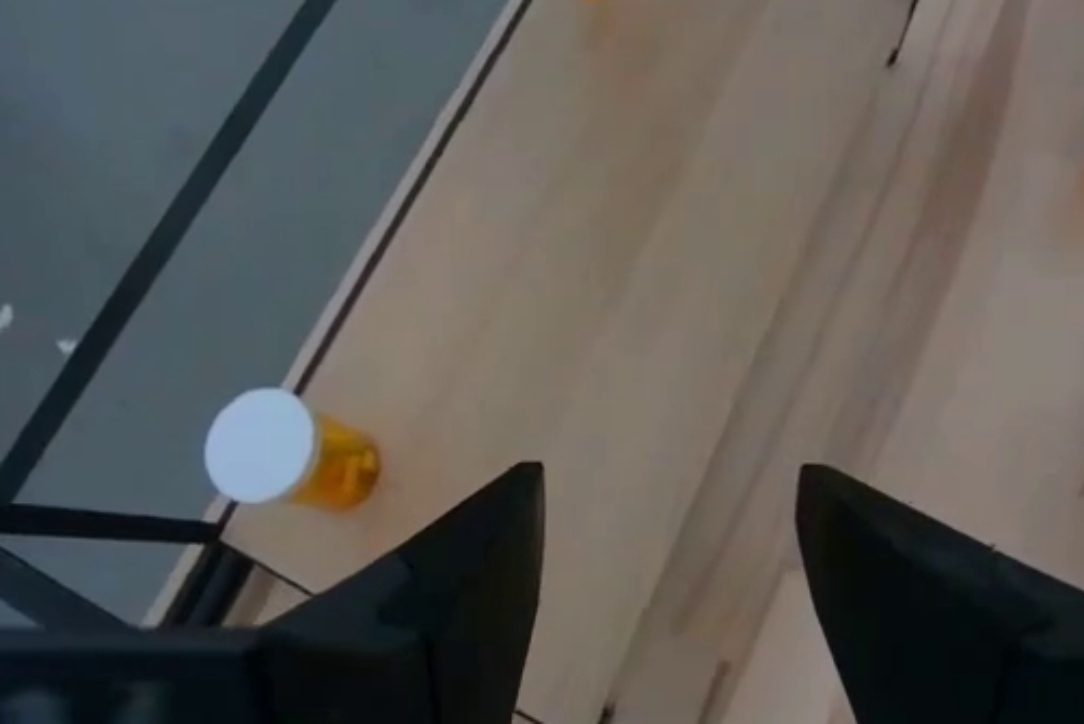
depth at the white cap at column 262, row 435:
26.7 cm.
breadth of the white cap at column 262, row 435:
4.4 cm.
